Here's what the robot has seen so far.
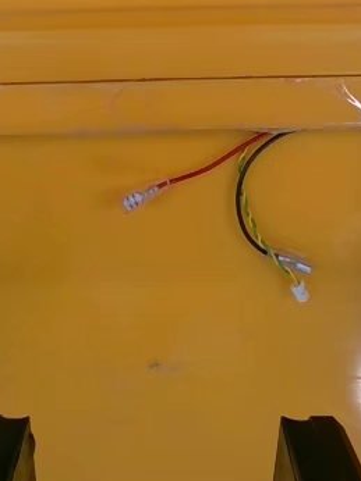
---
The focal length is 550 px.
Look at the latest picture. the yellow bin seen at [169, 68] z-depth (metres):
0.164
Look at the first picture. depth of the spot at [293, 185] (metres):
0.241
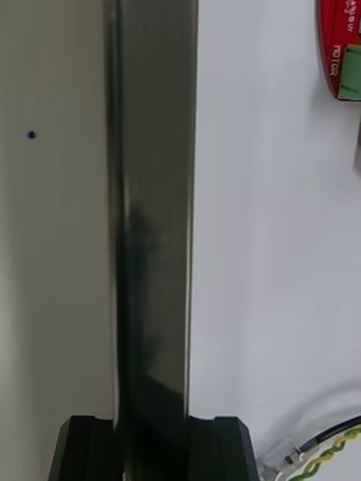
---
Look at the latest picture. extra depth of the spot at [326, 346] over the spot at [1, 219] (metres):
0.049
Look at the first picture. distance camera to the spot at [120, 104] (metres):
0.167
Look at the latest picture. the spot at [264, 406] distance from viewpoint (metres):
0.166
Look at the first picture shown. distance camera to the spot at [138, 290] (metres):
0.257
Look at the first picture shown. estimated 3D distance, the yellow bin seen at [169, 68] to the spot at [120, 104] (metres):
0.019
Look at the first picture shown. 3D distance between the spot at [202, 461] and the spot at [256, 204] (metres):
0.141
